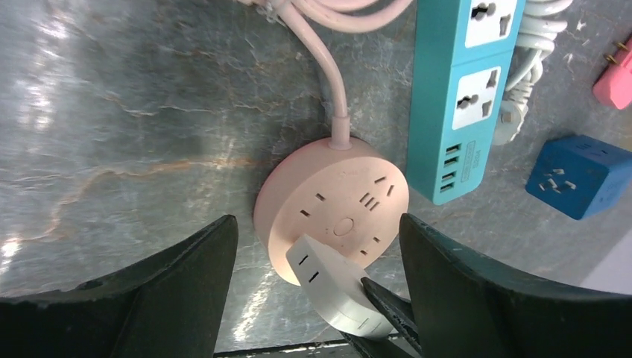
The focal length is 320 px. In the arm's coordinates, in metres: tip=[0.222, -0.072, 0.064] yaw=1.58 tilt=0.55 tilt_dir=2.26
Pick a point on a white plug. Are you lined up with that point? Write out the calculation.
White plug: pixel (328, 274)
Going straight down, the gripper lands at: (291, 187)
Offset right in the picture ≈ 0.001 m
Offset up in the picture ≈ -0.024 m
Picture right, in the arm's axes = (cos(yaw), sin(yaw)) = (cos(1.58), sin(1.58)) = (-0.009, 1.000)
Picture up, in the arm's axes = (-sin(yaw), cos(yaw)) = (-1.000, -0.009)
Move = offset right * picture right + offset up * picture up = 0.001 * (-0.009, 1.000) + (-0.024) * (-1.000, -0.009) = (0.024, 0.001) m
Target = tip + move = (0.222, -0.072) + (0.024, 0.001) = (0.246, -0.071) m
Distance to move = sqrt(0.024^2 + 0.001^2) = 0.024 m
Lined up (within 0.02 m)? 0.024 >= 0.02, so no
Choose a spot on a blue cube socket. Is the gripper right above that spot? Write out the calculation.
Blue cube socket: pixel (580, 178)
Going straight down, the gripper lands at: (291, 187)
Offset right in the picture ≈ 0.275 m
Offset up in the picture ≈ -0.060 m (measured in the arm's xy plane; from this camera angle, the point appears above the landing spot)
Picture right, in the arm's axes = (cos(yaw), sin(yaw)) = (cos(1.58), sin(1.58)) = (-0.009, 1.000)
Picture up, in the arm's axes = (-sin(yaw), cos(yaw)) = (-1.000, -0.009)
Move = offset right * picture right + offset up * picture up = 0.275 * (-0.009, 1.000) + (-0.060) * (-1.000, -0.009) = (0.058, 0.276) m
Target = tip + move = (0.222, -0.072) + (0.058, 0.276) = (0.280, 0.204) m
Distance to move = sqrt(0.058^2 + 0.276^2) = 0.282 m
Lined up (within 0.02 m)? 0.282 >= 0.02, so no
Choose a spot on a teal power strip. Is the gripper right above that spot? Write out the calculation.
Teal power strip: pixel (466, 27)
Going straight down, the gripper lands at: (291, 187)
Offset right in the picture ≈ 0.098 m
Offset up in the picture ≈ 0.074 m
Picture right, in the arm's axes = (cos(yaw), sin(yaw)) = (cos(1.58), sin(1.58)) = (-0.009, 1.000)
Picture up, in the arm's axes = (-sin(yaw), cos(yaw)) = (-1.000, -0.009)
Move = offset right * picture right + offset up * picture up = 0.098 * (-0.009, 1.000) + 0.074 * (-1.000, -0.009) = (-0.075, 0.097) m
Target = tip + move = (0.222, -0.072) + (-0.075, 0.097) = (0.147, 0.025) m
Distance to move = sqrt((-0.075)^2 + 0.097^2) = 0.123 m
Lined up (within 0.02 m)? 0.123 >= 0.02, so no
